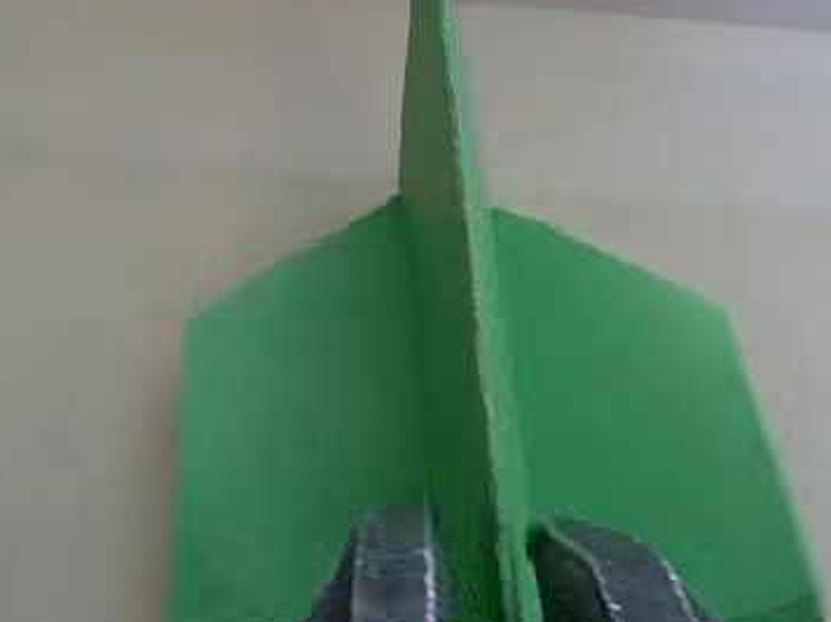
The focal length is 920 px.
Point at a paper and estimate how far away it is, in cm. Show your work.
Position in the image: (312, 401)
Edge pixels: (186, 380), (738, 354)
Apparent span = √((738 - 186)² + (380 - 354)²) = 553 px
Real span ≈ 8.8 cm
Depth = focal length × real span / apparent span = 920 × 8.8 / 553 = 14.6 cm
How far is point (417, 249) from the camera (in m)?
0.144
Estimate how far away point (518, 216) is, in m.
0.158
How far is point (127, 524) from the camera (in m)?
0.129
